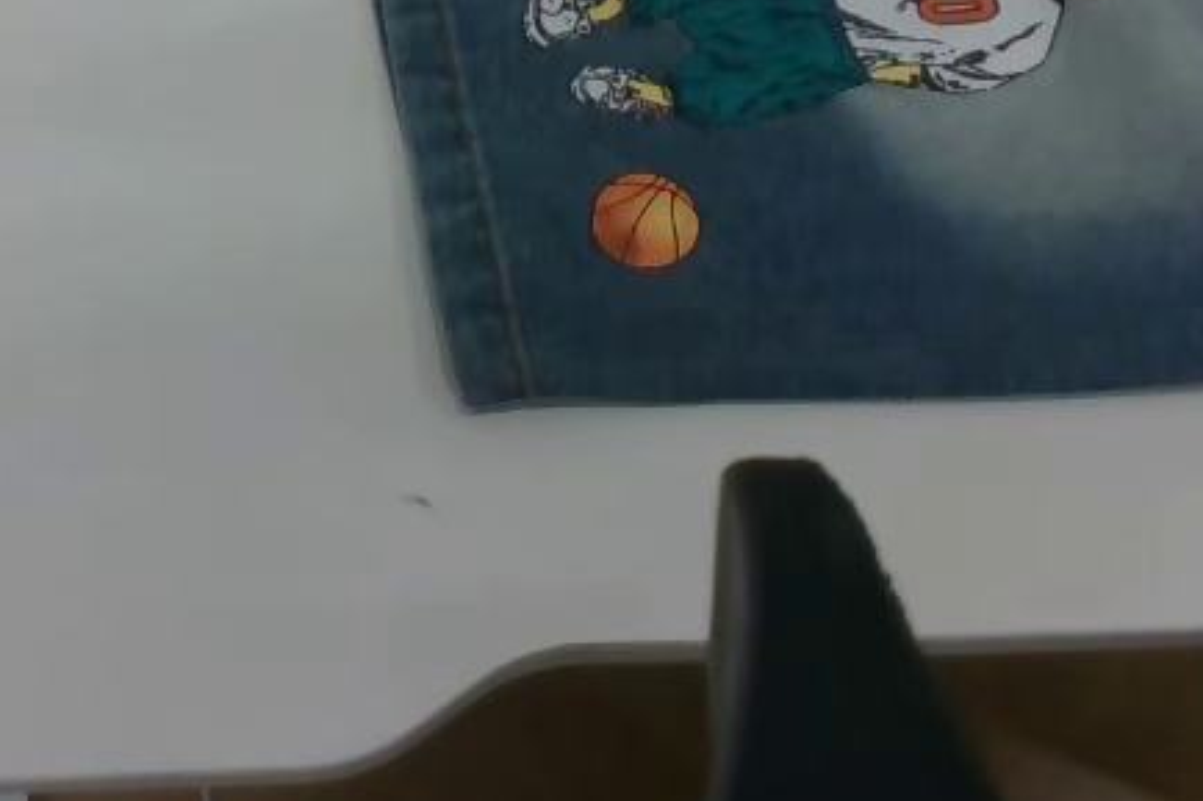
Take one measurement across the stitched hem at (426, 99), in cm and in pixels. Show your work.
True span ~ 1.7 cm
Endpoints: (398, 105), (463, 92)
Span in pixels = sqrt((463 - 398)**2 + (105 - 92)**2) = 66 px
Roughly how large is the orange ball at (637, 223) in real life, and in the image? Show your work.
True span ~ 2.5 cm
Endpoints: (594, 223), (699, 223)
Span in pixels = 699 - 594 = 105 px
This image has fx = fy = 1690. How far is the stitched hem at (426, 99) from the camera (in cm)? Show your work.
Distance = focal length * true span / span in pixels = 1690 * 1.7 / 66 = 43.5 cm
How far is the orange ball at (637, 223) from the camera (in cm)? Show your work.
Distance = focal length * true span / span in pixels = 1690 * 2.5 / 105 = 40.2 cm
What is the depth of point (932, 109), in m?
0.42
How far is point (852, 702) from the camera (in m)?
0.09
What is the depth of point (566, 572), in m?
0.36
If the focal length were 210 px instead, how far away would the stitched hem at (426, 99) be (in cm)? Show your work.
Distance = focal length * true span / span in pixels = 210 * 1.7 / 66 = 5.4 cm
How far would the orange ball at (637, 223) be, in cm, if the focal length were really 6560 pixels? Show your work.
Distance = focal length * true span / span in pixels = 6560 * 2.5 / 105 = 156.2 cm
